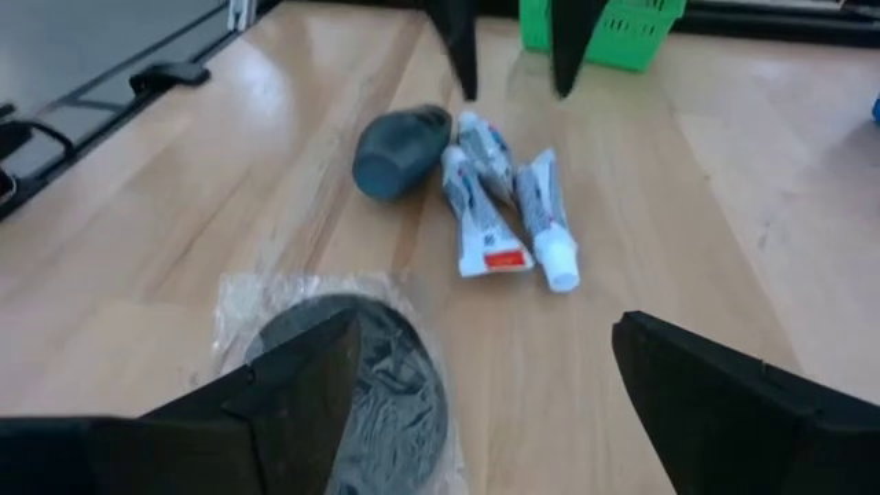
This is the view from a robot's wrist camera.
To grab the tube located at (539, 191), should the gripper head left or right in the camera's view? Answer: right
Sweeping left in the camera image, does the gripper travel toward or away from the tube located at (539, 191)? Answer: away from
